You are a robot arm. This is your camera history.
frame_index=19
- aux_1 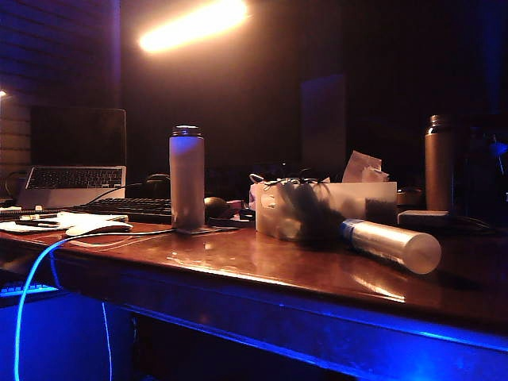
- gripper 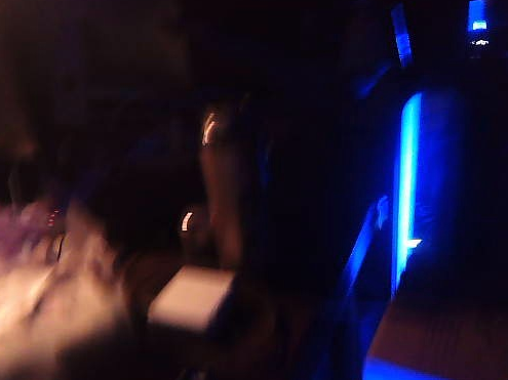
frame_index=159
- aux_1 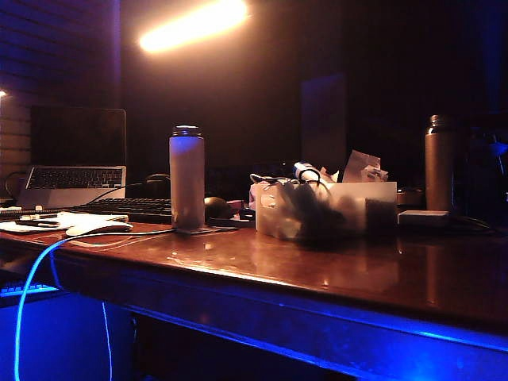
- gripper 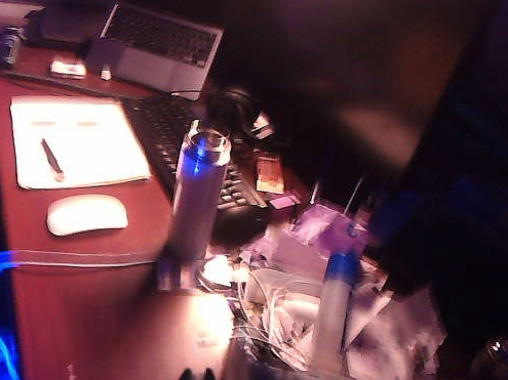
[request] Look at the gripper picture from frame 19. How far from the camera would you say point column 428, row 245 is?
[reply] around 58.1 cm
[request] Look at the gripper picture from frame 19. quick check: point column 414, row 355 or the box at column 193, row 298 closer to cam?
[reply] point column 414, row 355
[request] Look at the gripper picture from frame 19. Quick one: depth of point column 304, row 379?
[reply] around 47.0 cm
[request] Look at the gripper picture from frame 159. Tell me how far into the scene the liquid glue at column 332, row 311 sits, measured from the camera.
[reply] around 55.2 cm
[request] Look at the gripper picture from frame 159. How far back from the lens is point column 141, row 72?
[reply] around 120.3 cm
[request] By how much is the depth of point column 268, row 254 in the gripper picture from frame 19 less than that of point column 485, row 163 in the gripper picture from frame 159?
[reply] 53.2 cm
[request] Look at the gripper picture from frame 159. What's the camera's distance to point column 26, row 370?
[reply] around 50.6 cm
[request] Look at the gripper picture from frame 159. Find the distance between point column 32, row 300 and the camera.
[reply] around 58.5 cm
